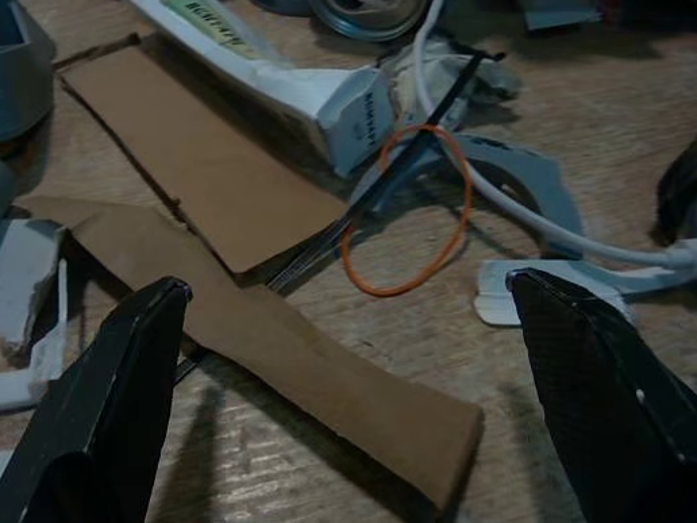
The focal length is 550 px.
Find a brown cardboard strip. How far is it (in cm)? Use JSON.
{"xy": [412, 427], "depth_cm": 11.8}
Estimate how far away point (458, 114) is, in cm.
19.7
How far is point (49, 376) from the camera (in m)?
0.131
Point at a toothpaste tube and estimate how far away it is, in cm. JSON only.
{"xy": [339, 107], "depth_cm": 16.6}
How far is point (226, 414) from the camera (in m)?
0.132
